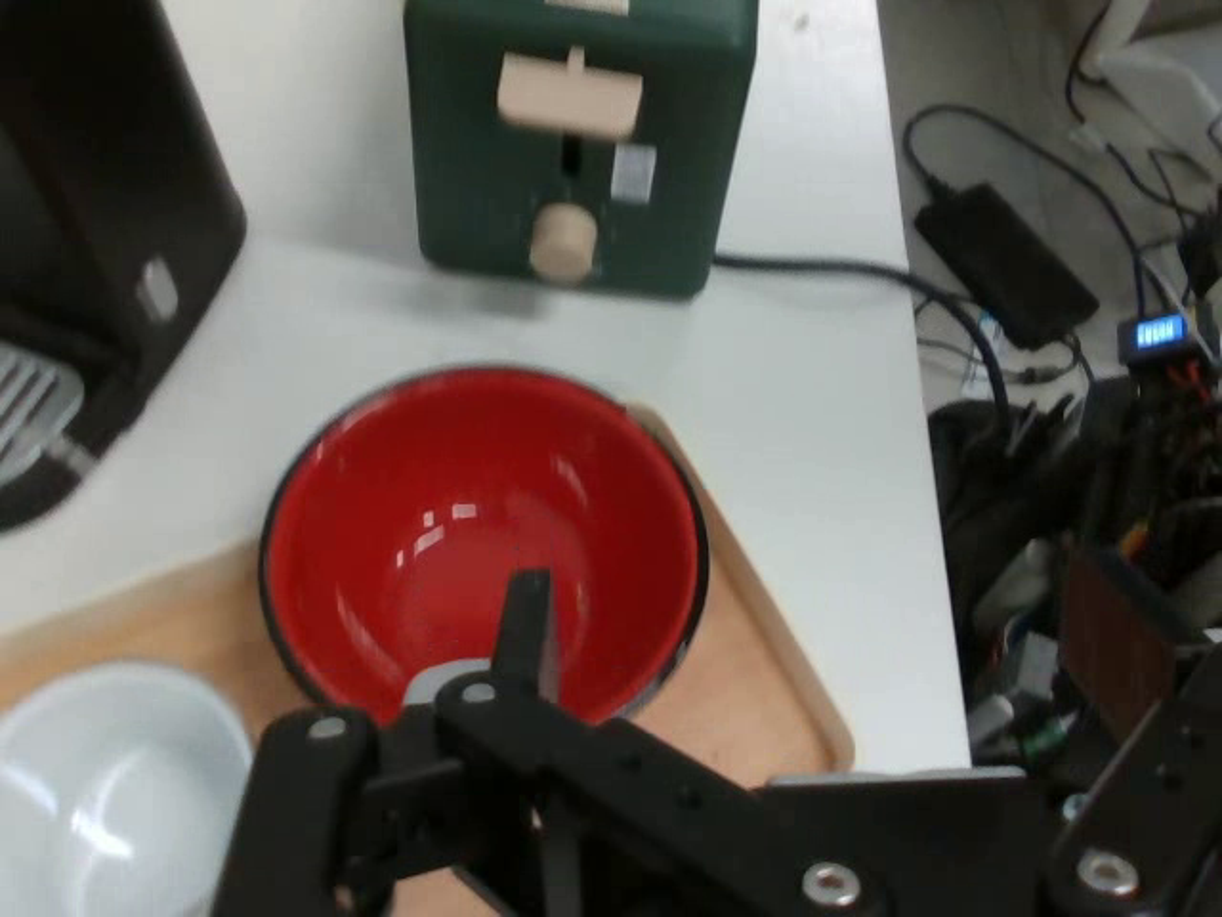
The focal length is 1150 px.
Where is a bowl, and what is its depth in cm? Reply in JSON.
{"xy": [461, 478], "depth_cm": 45.7}
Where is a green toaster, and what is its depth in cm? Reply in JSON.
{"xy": [575, 123], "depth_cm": 39.9}
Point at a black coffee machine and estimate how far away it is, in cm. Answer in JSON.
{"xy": [121, 209], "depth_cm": 43.0}
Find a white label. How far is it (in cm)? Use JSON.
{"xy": [634, 161], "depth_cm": 45.8}
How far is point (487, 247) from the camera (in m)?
0.515
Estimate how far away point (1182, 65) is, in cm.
139.2
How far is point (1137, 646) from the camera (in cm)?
15.9
